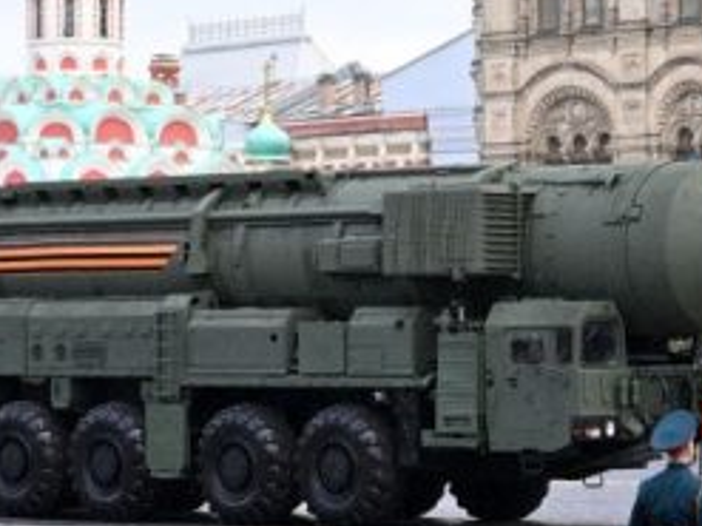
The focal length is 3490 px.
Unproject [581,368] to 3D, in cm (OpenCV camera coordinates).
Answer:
(217, 99, 3289)

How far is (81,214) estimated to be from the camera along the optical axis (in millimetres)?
38208

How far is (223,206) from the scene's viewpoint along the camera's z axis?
36.9 metres

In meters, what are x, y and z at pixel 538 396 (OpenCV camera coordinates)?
(1.77, 1.26, 33.01)

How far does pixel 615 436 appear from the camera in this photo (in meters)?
33.1

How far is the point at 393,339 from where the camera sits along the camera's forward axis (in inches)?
1348

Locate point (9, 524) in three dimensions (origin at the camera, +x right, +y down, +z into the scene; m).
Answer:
(-3.47, 2.66, 35.86)

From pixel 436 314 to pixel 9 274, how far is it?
19.6 feet

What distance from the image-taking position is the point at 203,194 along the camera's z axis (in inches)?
1468

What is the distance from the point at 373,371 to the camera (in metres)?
34.4

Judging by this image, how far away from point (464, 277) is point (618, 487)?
10208mm

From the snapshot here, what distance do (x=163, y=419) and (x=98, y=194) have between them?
3402 millimetres

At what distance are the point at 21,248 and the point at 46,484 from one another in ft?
9.50

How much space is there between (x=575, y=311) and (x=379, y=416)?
8.55ft

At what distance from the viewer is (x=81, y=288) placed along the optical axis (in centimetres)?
3786

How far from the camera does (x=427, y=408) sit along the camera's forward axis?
34.4 m

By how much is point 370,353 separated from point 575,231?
2.43 m

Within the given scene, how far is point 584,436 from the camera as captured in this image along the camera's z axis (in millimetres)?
32817
